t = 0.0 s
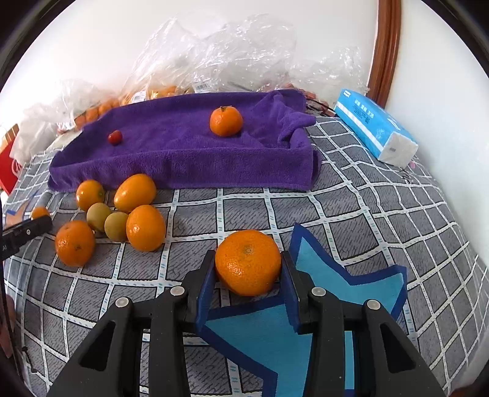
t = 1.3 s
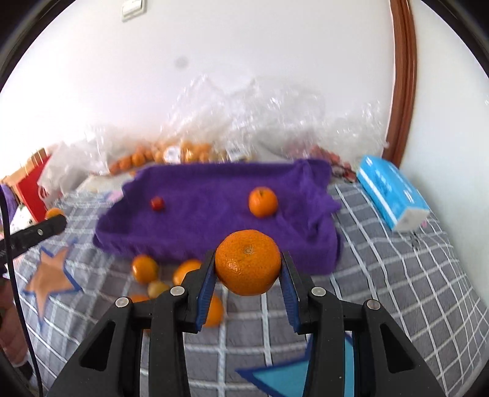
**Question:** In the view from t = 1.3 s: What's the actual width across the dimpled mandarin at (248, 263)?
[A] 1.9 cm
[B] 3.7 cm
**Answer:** B

